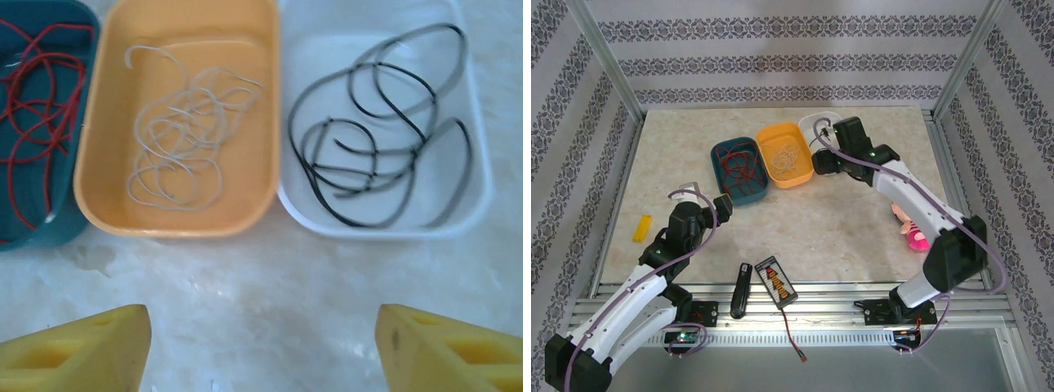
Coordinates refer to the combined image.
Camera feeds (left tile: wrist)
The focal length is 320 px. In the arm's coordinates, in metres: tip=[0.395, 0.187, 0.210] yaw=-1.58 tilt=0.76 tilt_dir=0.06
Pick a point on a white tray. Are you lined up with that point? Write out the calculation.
White tray: pixel (384, 231)
Going straight down, the gripper lands at: (277, 308)
Error right in the picture: about 0.080 m
Error up in the picture: about 0.053 m
Picture right, in the arm's axes = (cos(yaw), sin(yaw)) = (cos(-1.58), sin(-1.58)) = (-0.009, -1.000)
Picture up, in the arm's axes = (-sin(yaw), cos(yaw)) = (1.000, -0.009)
Move = error right * picture right + error up * picture up = 0.080 * (-0.009, -1.000) + 0.053 * (1.000, -0.009) = (0.052, -0.080) m
Goal = tip + move = (0.395, 0.187) + (0.052, -0.080) = (0.447, 0.107) m
Length of the move = sqrt(0.052^2 + (-0.080)^2) = 0.095 m
Lined up (within 0.02 m)? 0.095 >= 0.02, so no
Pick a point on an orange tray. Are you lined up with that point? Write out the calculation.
Orange tray: pixel (176, 222)
Going straight down, the gripper lands at: (277, 308)
Error right in the picture: about -0.093 m
Error up in the picture: about 0.077 m
Picture right, in the arm's axes = (cos(yaw), sin(yaw)) = (cos(-1.58), sin(-1.58)) = (-0.009, -1.000)
Picture up, in the arm's axes = (-sin(yaw), cos(yaw)) = (1.000, -0.009)
Move = error right * picture right + error up * picture up = -0.093 * (-0.009, -1.000) + 0.077 * (1.000, -0.009) = (0.078, 0.092) m
Goal = tip + move = (0.395, 0.187) + (0.078, 0.092) = (0.473, 0.279) m
Length of the move = sqrt(0.078^2 + 0.092^2) = 0.121 m
Lined up (within 0.02 m)? 0.121 >= 0.02, so no
